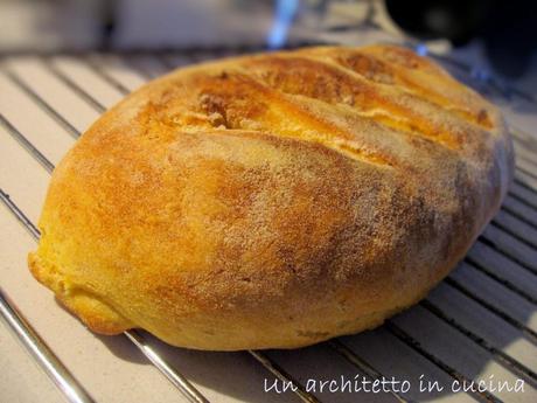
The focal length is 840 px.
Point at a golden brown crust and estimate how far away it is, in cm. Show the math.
Location: (271, 197)
Edge pixels: (29, 257), (509, 145)
Span in the image = √((509 - 29)² + (257 - 145)²) = 493 px
True span ≈ 21.0 cm
Depth = focal length · true span / span in the image = 840 · 21.0 / 493 = 35.8 cm
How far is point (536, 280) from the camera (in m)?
0.444
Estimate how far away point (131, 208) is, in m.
0.345
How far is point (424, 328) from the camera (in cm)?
39.7
